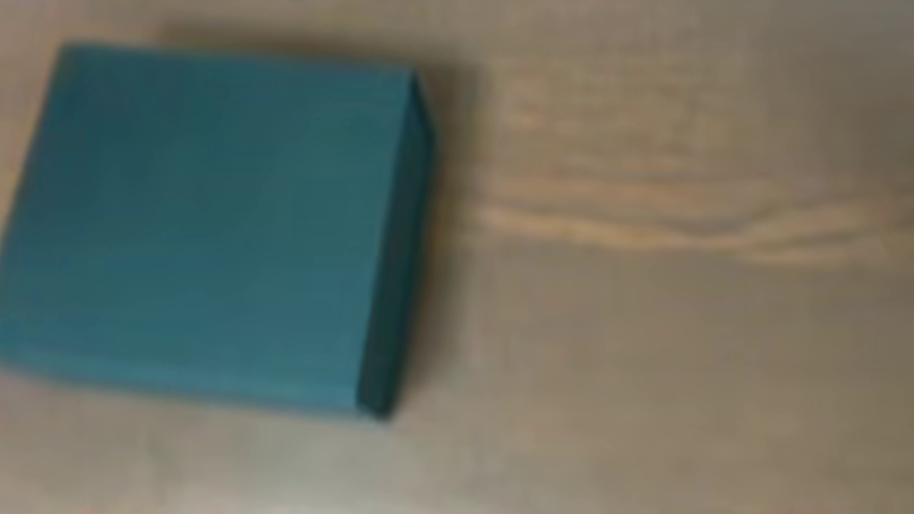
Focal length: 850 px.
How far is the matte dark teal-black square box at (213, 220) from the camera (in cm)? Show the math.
True size: about 21.4 cm
Edges: (16, 196), (418, 246)
Apparent size = sqrt((418 - 16)^2 + (246 - 196)^2) = 405 px
Depth = focal length * true size / apparent size = 850 * 21.4 / 405 = 44.9 cm
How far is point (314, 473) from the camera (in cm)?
48.5
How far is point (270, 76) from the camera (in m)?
0.460
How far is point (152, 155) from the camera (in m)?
0.451
